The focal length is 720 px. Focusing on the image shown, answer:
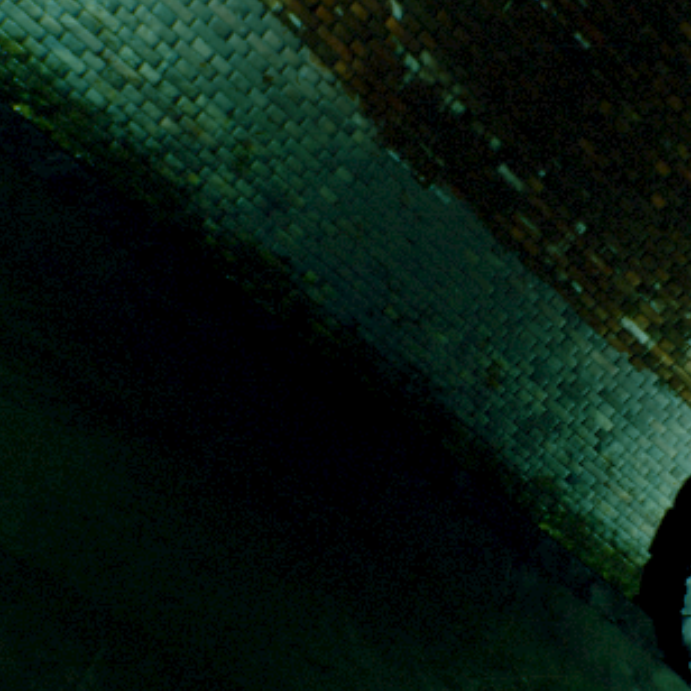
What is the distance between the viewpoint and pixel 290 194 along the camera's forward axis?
5.50m

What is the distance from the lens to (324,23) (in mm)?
5230

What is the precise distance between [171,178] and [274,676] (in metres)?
3.61

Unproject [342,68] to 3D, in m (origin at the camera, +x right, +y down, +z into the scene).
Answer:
(0.03, -1.97, 5.29)

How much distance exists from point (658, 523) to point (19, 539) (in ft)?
16.6

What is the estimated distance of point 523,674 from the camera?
470 cm

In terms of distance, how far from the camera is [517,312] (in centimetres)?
562

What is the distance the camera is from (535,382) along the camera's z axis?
5.73 m

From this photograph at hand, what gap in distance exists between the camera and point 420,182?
17.8 feet

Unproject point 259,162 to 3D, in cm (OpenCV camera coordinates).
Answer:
(-56, -131, 547)

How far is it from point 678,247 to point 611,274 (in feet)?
1.88

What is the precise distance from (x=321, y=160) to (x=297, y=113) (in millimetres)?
359

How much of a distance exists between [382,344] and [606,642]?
321 centimetres

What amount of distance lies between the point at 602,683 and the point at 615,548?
1155 mm

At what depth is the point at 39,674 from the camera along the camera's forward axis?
2.27m

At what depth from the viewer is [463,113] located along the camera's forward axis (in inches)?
208

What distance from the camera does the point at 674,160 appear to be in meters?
5.10

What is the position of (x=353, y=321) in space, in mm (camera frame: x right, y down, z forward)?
(113, -174, 5682)
